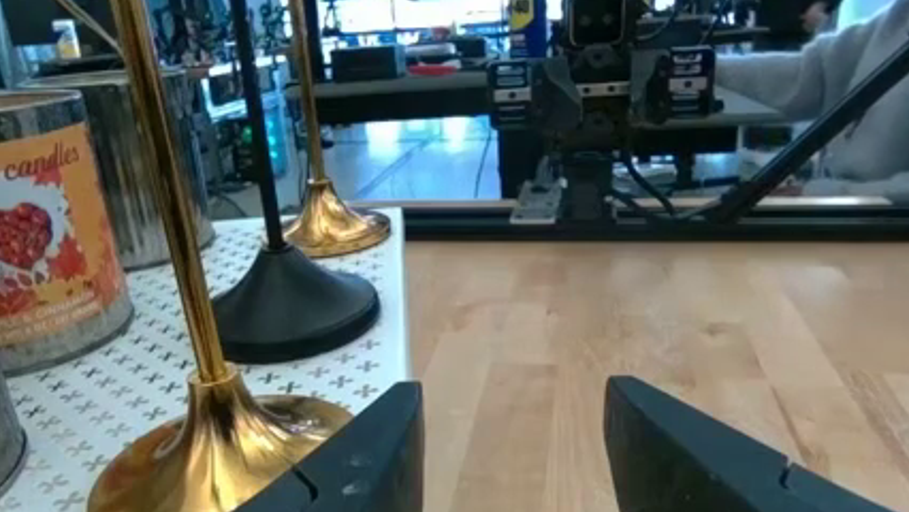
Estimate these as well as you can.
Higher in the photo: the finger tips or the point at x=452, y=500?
the finger tips
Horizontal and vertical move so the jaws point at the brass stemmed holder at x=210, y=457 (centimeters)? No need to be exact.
6cm to the left, 3cm down
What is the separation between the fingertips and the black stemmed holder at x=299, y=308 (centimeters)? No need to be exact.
15cm
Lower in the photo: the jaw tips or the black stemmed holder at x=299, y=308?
the jaw tips
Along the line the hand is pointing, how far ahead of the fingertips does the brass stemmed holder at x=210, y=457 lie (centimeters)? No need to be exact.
3cm
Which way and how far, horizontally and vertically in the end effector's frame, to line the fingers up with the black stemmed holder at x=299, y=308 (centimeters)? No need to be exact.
6cm to the left, 4cm down
